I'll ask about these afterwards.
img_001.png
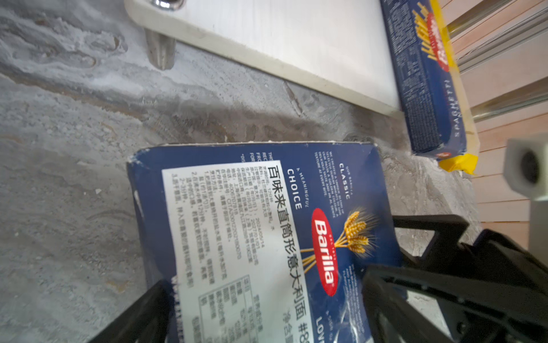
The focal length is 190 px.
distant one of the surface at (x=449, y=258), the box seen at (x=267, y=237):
the surface at (x=449, y=258)
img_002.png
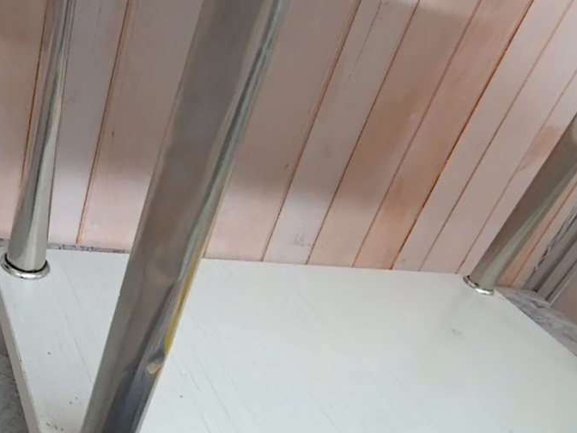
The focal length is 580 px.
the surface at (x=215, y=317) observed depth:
367 mm
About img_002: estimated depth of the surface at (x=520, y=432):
397 mm
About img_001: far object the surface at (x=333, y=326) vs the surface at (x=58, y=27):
the surface at (x=58, y=27)
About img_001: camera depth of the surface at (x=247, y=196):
101 mm
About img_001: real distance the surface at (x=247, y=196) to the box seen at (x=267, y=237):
22 mm
